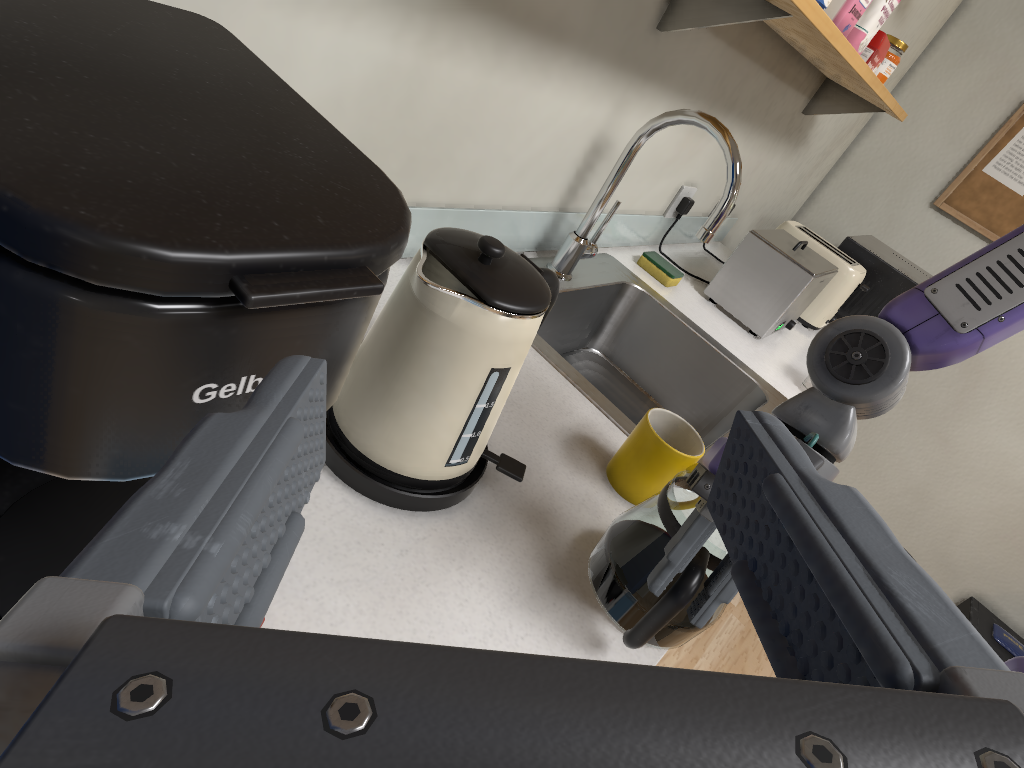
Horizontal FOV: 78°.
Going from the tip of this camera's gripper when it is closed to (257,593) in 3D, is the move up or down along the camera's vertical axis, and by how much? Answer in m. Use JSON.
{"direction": "down", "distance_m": 0.023}

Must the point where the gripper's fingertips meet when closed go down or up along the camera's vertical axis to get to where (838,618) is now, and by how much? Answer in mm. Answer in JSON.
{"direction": "down", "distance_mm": 25}

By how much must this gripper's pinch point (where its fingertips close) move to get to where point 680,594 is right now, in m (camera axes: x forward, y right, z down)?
(0.351, 0.130, 0.154)

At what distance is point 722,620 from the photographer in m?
2.092

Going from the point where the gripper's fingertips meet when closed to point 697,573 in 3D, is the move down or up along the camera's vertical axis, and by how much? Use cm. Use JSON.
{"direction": "down", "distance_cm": 13.9}

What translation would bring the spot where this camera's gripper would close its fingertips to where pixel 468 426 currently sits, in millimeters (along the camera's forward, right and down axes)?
(407, -42, 25)

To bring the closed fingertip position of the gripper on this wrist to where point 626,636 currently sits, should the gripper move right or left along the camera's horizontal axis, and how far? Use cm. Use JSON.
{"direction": "right", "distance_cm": 9.4}

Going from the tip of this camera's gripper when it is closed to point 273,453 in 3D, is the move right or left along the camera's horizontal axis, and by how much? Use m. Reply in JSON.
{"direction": "left", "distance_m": 0.044}

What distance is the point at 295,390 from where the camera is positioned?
12.9 cm

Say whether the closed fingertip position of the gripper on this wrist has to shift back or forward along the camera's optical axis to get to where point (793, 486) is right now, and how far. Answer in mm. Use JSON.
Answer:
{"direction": "back", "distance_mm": 32}

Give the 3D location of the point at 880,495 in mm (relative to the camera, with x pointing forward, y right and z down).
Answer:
(2519, 1456, 440)

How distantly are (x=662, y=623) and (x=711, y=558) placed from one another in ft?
0.229

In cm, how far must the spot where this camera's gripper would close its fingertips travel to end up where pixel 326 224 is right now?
14.5

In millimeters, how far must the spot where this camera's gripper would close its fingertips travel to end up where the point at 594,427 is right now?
703

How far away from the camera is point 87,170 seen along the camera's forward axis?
20.5 centimetres

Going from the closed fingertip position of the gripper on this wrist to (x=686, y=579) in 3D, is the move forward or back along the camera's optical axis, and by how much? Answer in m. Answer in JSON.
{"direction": "forward", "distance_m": 0.354}

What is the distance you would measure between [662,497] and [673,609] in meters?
0.105

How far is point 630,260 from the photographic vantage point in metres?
1.465

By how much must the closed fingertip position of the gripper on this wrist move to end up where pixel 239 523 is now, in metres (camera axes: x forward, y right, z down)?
(-0.060, -0.043, 0.008)
